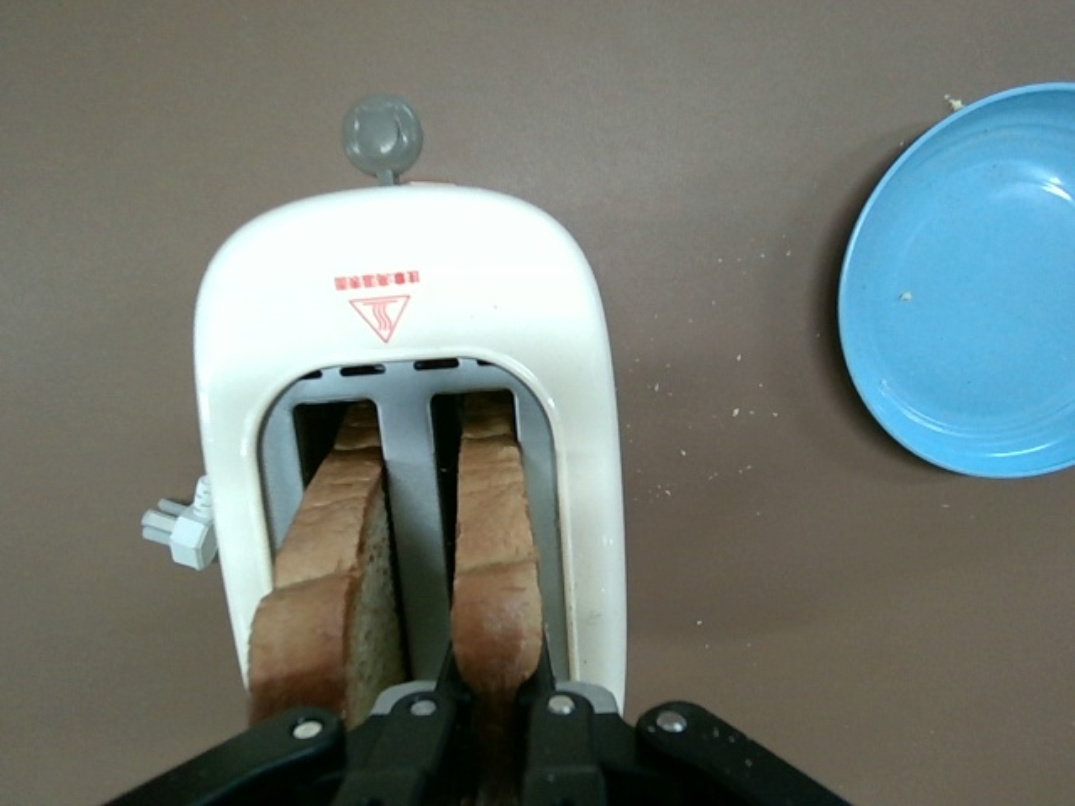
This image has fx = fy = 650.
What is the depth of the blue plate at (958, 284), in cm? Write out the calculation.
Physical size ≈ 18.3 cm
Edge pixels: (956, 113), (956, 471)
Apparent size = 471 - 113 = 358 px
Distance from the camera = focal length · physical size / apparent size = 650 · 18.3 / 358 = 33.2 cm
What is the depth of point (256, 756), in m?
0.10
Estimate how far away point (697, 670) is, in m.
0.39
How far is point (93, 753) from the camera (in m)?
0.39
